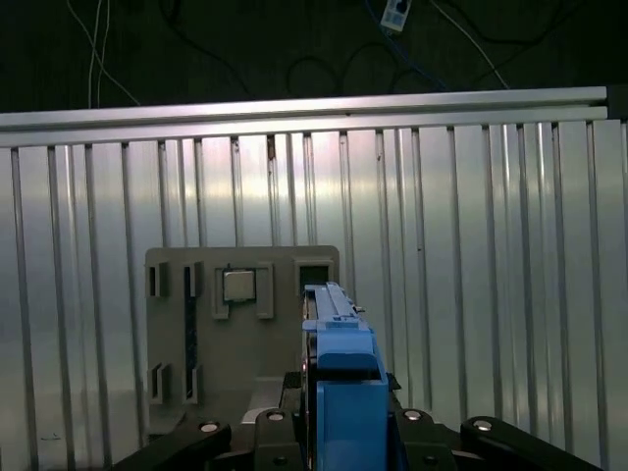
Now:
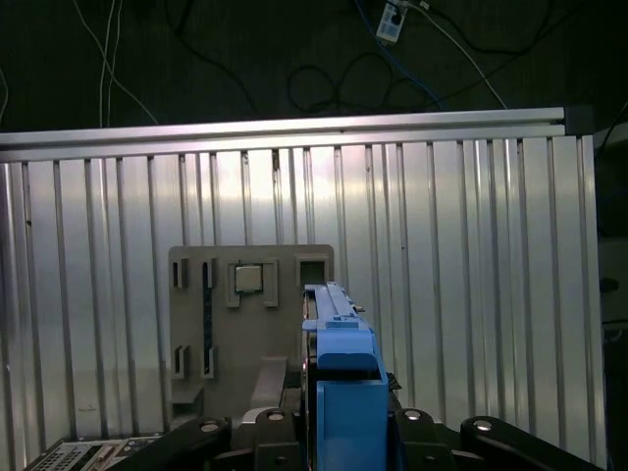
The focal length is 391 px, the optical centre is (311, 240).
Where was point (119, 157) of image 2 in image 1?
[88, 144]
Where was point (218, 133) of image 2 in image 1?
[204, 116]
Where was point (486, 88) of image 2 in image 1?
[496, 80]
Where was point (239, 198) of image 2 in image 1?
[229, 193]
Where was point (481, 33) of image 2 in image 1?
[491, 22]
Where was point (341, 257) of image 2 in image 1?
[348, 261]
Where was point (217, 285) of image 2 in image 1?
[202, 293]
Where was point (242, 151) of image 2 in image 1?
[232, 137]
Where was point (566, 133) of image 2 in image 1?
[609, 117]
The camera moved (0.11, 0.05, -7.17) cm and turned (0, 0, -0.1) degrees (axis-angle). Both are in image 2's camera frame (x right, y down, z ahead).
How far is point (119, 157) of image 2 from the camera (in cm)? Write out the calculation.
Same point in image 1: (88, 144)
Lens distortion: small
Corrected for the turn = (88, 144) rotated by (0, 0, 0.1) degrees = (88, 144)
Disparity in x = 88 - 119 = -31 px
Pixels from centre = 88 - 311 = -223 px
Depth = (focal length · move right - pixels from centre · move ahead) / disparity = (391 · 0.11 - (-223) · (-7.17)) / (-31) = (43.01 - 1598.91) / (-31) = -1555.9 / (-31) = 50.2 cm
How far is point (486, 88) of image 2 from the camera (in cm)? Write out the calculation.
Same point in image 1: (496, 80)
Lens distortion: small
Corrected for the turn = (496, 80) rotated by (0, 0, 0.1) degrees = (496, 80)
Disparity in x = 496 - 486 = 10 px
Pixels from centre = 496 - 311 = 185 px
Depth = (focal length · move right - pixels from centre · move ahead) / disparity = (391 · 0.11 - 185 · (-7.17)) / 10 = (43.01 - (-1326.45)) / 10 = 1369.46 / 10 = 136.9 cm
